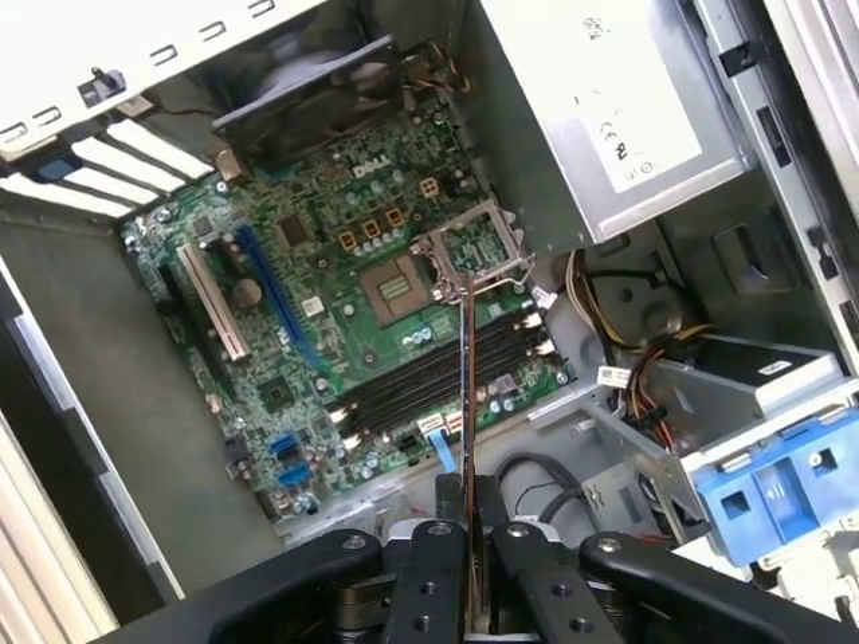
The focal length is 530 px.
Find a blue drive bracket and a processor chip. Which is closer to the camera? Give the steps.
Blue drive bracket: pixel (795, 486), depth ~ 23.7 cm
Processor chip: pixel (395, 289), depth ~ 37.7 cm
Comparison: 23.7 < 37.7
Answer: blue drive bracket
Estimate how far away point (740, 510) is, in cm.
23.8
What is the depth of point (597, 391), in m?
0.389
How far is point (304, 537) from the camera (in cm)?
39.4
